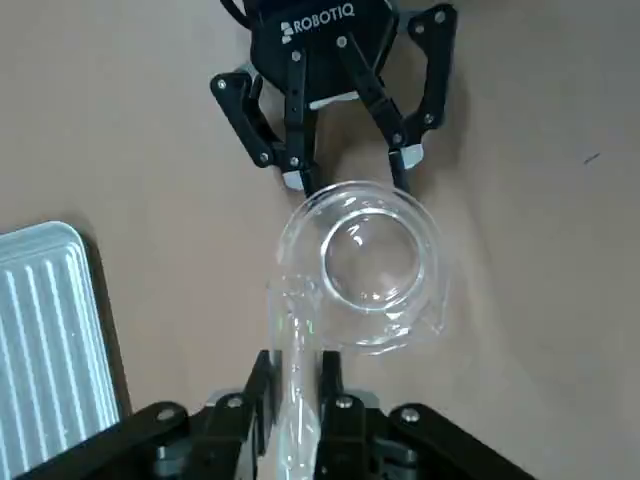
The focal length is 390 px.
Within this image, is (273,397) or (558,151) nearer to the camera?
(273,397)

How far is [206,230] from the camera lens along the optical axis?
291 mm

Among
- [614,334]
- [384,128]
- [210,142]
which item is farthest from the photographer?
[210,142]

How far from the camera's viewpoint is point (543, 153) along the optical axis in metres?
0.25

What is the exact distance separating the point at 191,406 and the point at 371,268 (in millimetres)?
173

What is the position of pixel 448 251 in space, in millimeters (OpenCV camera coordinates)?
(85, 4, 259)

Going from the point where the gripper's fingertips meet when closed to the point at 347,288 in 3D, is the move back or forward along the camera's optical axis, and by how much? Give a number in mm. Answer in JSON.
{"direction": "forward", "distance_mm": 112}

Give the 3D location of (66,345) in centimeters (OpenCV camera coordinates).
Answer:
(-20.4, 8.0, 30.8)

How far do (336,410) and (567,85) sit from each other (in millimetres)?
255

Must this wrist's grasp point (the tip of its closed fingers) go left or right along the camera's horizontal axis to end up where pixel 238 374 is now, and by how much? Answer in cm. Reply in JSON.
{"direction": "left", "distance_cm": 5.3}

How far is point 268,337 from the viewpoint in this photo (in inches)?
11.10

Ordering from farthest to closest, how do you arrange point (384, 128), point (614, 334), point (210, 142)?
1. point (210, 142)
2. point (614, 334)
3. point (384, 128)

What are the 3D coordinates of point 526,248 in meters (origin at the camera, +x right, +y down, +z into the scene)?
(0.133, 0.002, 0.250)

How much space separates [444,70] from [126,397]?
0.32 metres

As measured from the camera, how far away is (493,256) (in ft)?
0.83

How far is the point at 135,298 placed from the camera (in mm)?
301

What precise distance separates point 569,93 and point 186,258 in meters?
0.29

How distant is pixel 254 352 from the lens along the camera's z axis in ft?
0.93

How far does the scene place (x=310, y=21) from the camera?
0.20 m

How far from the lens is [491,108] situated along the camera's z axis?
254 mm

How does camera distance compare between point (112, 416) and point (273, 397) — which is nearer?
point (273, 397)

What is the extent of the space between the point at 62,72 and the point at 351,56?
0.26m

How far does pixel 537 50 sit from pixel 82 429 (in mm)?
431

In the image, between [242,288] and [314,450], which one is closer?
[314,450]

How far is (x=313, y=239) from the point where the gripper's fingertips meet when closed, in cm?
11.9

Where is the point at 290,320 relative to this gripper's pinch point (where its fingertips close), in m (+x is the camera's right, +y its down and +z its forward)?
(-0.005, -0.020, 0.004)

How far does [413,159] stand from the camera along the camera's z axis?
221 millimetres
